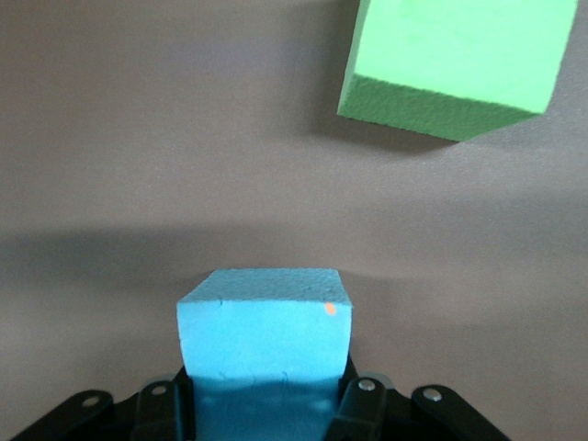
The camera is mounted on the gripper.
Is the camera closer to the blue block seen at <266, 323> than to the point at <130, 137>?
yep

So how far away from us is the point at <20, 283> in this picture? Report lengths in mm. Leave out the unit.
181

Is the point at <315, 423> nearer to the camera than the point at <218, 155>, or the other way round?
point at <315, 423>

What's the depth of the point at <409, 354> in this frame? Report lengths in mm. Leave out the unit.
176

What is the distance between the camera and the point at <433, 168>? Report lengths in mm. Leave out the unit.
166

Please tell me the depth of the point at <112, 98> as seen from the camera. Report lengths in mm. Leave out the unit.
169

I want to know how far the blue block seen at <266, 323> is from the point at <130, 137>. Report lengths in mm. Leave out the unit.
117

